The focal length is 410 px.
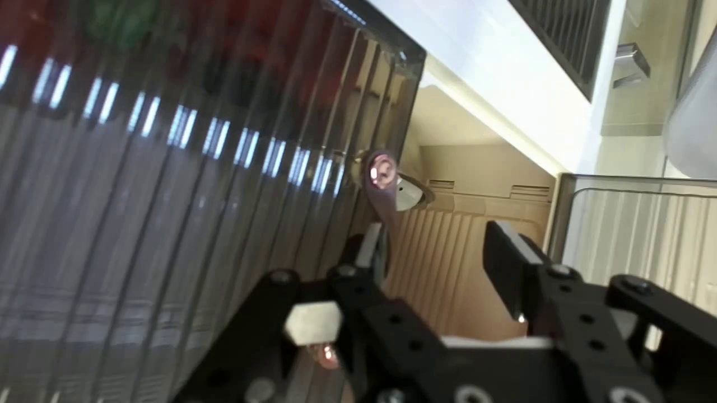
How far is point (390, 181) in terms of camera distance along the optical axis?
18.3 centimetres

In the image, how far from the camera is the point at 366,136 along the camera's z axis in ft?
0.592

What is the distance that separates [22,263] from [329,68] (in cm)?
11.9

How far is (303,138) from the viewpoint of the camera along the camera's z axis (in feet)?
0.528

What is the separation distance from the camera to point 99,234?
0.387 feet

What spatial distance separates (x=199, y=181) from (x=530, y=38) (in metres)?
0.227

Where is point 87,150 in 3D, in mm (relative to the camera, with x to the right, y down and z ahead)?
(-76, -14, 115)

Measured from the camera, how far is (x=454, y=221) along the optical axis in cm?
42.9

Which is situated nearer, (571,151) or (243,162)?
(243,162)

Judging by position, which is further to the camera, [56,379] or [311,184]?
[311,184]

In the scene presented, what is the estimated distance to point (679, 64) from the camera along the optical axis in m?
1.064

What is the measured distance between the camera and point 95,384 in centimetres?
11.9

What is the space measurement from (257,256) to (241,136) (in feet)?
0.144

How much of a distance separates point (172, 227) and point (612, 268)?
0.960ft

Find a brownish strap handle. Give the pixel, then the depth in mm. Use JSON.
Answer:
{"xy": [384, 204], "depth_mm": 181}

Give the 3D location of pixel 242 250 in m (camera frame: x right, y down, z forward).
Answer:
(-0.041, 0.018, 0.147)

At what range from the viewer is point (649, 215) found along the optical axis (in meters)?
0.286

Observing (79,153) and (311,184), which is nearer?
(79,153)
